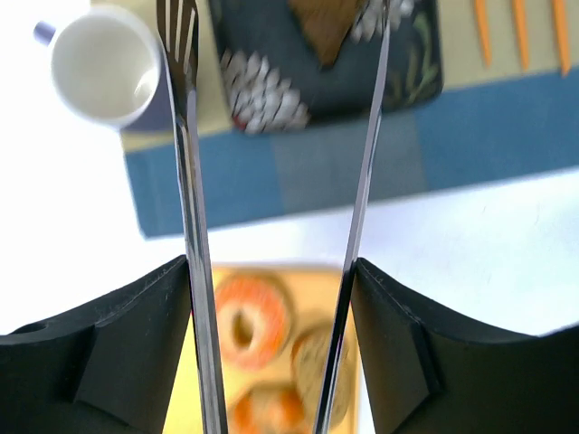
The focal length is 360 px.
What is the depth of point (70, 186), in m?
0.365
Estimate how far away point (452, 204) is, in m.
0.340
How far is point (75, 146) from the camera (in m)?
0.359
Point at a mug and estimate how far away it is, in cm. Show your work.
Position in the image: (99, 68)
Edges: (52, 80), (160, 64)
Apparent size = √((160 − 52)² + (80 − 64)²) = 109 px
True size ≈ 7.9 cm
Distance from the camera = focal length × true size ÷ apparent size = 360 × 7.9 ÷ 109 = 26.1 cm
